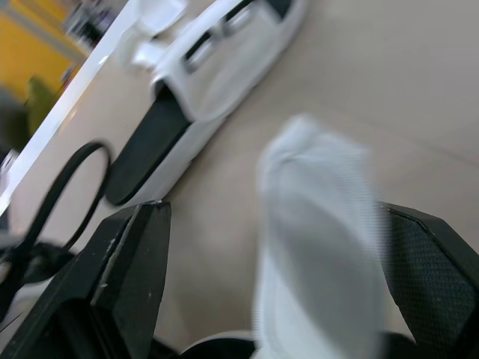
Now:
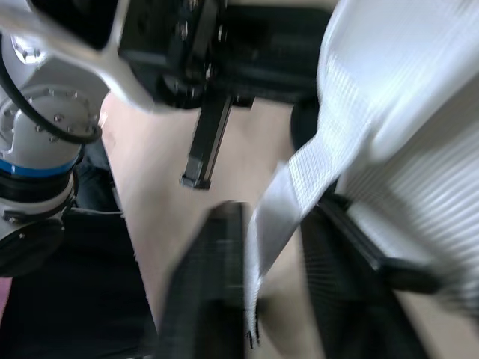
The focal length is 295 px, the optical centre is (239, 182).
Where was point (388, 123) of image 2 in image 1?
out of view
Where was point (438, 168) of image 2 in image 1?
out of view
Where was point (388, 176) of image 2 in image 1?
out of view
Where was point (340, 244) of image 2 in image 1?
on the gripper
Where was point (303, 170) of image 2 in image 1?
out of view
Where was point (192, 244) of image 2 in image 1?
on the gripper
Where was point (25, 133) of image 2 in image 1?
out of view
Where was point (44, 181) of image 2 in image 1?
out of view
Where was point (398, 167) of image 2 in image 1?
out of view
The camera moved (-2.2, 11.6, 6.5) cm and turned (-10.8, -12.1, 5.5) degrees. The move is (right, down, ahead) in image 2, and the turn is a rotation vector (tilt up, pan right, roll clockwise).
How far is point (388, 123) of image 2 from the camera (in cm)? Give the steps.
Match in image 1: out of view, so can't triangulate
Depth by eye ~ 6.7 cm
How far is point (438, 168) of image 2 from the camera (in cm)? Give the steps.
Match in image 1: out of view, so can't triangulate
Depth by eye ~ 6.7 cm
